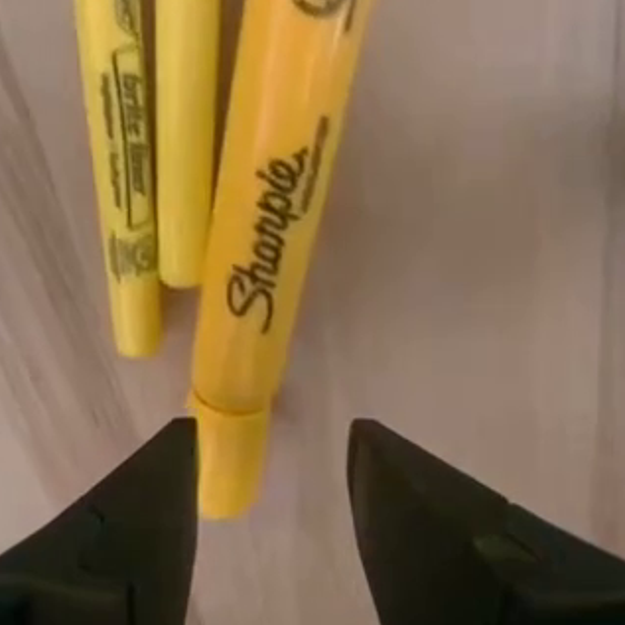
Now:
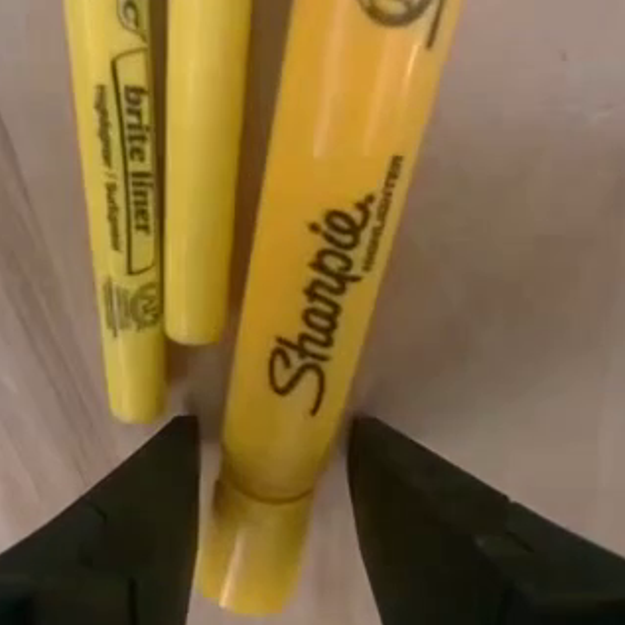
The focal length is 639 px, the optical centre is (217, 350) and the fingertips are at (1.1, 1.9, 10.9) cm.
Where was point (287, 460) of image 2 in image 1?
[244, 374]
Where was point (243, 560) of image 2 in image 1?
[212, 467]
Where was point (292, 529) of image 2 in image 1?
[253, 437]
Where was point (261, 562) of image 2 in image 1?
[226, 469]
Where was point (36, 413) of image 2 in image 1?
[55, 357]
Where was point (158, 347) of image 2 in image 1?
[154, 290]
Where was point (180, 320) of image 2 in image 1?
[172, 266]
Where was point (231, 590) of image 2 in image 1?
[204, 492]
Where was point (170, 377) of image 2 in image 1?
[164, 316]
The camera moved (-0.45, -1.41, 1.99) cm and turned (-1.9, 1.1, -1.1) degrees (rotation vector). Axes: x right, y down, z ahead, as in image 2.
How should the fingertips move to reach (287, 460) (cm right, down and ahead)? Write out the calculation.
In image 1: (244, 374)
Lens distortion: small
Corrected for the turn = (244, 374) rotated by (1.9, -1.1, 1.1) degrees = (231, 353)
Disparity in y = 353 - 460 = -107 px
Pixels from centre = 353 - 350 = 3 px
Depth = (focal length · move down - pixels from centre · move ahead) / disparity = (639 · (-1.41) - 3 · 1.99) / (-107) = (-900.99 - 5.97) / (-107) = -906.96 / (-107) = 8.5 cm
Right of the camera = (x - centre x) · depth / focal length = (287 - 217) · 8.5 / 639 = 0.9 cm
Down from the camera = (y - centre y) · depth / focal length = (460 - 350) · 8.5 / 639 = 1.5 cm
Offset = (right, down, depth) - fingertips = (0.9, 1.5, 8.5) - (1.1, 1.9, 10.9) = (-0.2, -0.4, -2.4) cm
Between the fingers? maybe
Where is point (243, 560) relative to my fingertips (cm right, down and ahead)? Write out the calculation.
In image 1: (212, 467)
Lens distortion: small
Corrected for the turn = (212, 467) rotated by (1.9, -1.1, 1.1) degrees = (198, 445)
Disparity in y = 445 - 560 = -115 px
Pixels from centre = 445 - 350 = 95 px
Depth = (focal length · move down - pixels from centre · move ahead) / disparity = (639 · (-1.41) - 95 · 1.99) / (-115) = (-900.99 - 189.05) / (-115) = -1090.04 / (-115) = 9.5 cm
Right of the camera = (x - centre x) · depth / focal length = (243 - 217) · 9.5 / 639 = 0.4 cm
Down from the camera = (y - centre y) · depth / focal length = (560 - 350) · 9.5 / 639 = 3.1 cm
Offset = (right, down, depth) - fingertips = (0.4, 3.1, 9.5) - (1.1, 1.9, 10.9) = (-0.7, 1.2, -1.4) cm
Between the fingers? yes
